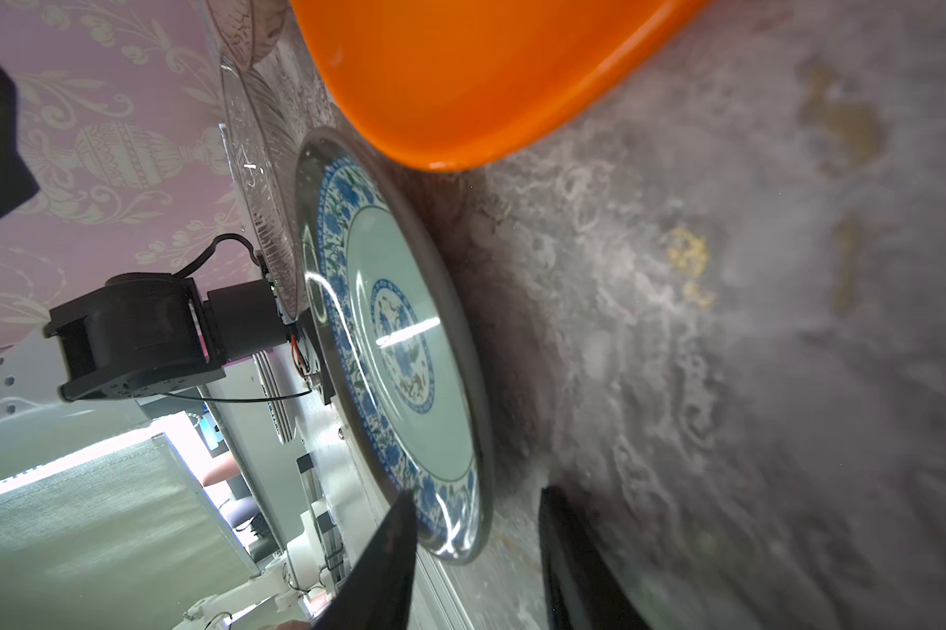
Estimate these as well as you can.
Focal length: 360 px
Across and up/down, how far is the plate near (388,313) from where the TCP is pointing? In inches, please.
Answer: left by 1.3 in, up by 0.8 in
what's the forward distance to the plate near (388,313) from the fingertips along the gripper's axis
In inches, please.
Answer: 2.6 in
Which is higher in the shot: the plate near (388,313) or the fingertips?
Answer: the plate near (388,313)
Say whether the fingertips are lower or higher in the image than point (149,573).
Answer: higher
